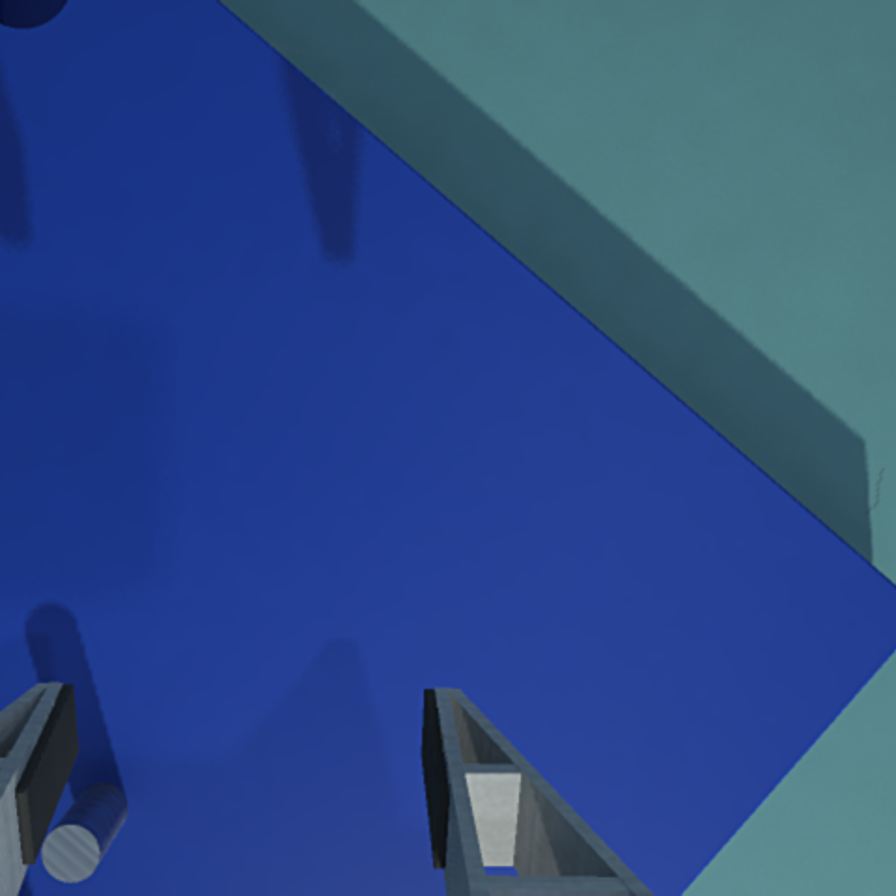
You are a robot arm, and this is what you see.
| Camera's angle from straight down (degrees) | 5 deg |
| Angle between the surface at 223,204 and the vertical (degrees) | 90 deg |
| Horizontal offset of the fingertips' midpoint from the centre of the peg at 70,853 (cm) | 3.7 centimetres |
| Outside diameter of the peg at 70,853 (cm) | 0.8 centimetres |
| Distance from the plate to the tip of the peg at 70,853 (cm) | 1.8 centimetres |
